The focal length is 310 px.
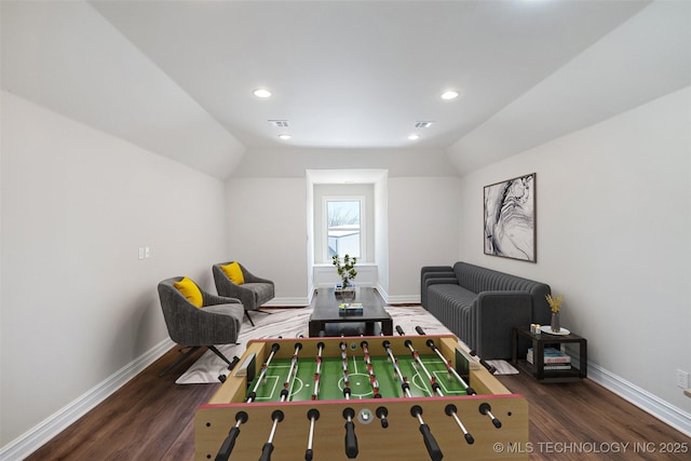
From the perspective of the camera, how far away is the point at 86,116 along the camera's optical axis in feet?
7.70

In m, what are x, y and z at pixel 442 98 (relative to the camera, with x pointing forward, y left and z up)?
(3.04, -0.95, 1.30)

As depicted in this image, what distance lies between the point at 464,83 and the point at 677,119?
4.76ft

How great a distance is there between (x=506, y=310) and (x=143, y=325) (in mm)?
3634

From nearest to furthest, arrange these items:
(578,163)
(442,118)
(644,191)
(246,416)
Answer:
(246,416) → (644,191) → (578,163) → (442,118)

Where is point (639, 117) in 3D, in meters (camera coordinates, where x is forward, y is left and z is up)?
(2.33, -2.22, 0.85)

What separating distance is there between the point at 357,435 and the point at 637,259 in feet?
8.53

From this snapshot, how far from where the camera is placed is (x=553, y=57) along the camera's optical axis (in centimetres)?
228

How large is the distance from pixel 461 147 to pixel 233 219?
3.95m

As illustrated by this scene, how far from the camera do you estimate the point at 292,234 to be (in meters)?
5.47

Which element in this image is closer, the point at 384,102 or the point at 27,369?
the point at 27,369

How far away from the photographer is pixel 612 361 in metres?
2.57

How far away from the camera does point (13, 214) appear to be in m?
1.84

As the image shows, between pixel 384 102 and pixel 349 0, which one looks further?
pixel 384 102

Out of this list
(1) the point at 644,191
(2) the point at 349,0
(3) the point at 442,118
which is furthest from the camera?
(3) the point at 442,118

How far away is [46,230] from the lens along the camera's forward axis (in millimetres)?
2057

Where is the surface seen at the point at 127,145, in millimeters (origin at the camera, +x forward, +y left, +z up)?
(2900, 2042, 801)

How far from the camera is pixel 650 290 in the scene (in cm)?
227

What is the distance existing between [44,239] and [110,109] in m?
1.10

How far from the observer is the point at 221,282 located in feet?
14.3

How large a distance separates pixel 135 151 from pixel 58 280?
1.41 metres

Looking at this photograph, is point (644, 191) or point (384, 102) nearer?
point (644, 191)

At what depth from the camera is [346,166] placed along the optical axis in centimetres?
526
